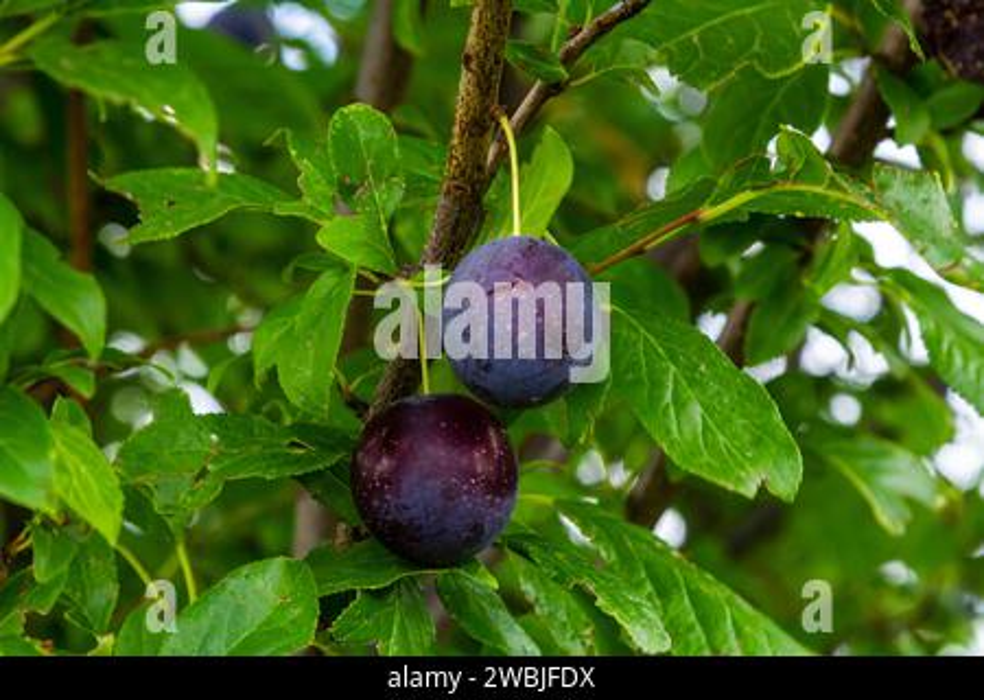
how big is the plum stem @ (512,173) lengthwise About 27 millimetres
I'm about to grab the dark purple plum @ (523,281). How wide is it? About 37 millimetres
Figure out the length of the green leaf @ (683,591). About 70 millimetres
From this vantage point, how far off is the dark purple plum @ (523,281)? About 498 millimetres
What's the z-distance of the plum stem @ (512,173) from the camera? About 519 millimetres
